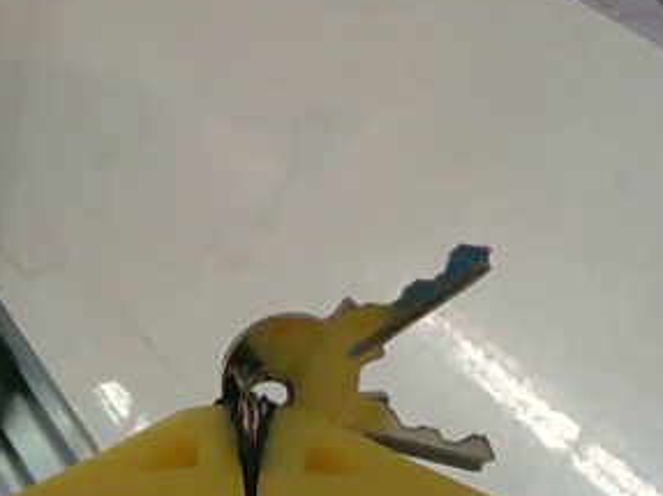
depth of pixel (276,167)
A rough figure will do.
It's about 0.30 m away.

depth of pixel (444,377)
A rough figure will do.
It's about 0.27 m away.

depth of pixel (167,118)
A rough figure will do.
It's about 0.33 m away.

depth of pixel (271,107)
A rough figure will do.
It's about 0.30 m away.

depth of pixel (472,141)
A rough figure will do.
It's about 0.26 m away.

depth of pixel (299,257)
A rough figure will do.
It's about 0.30 m away.

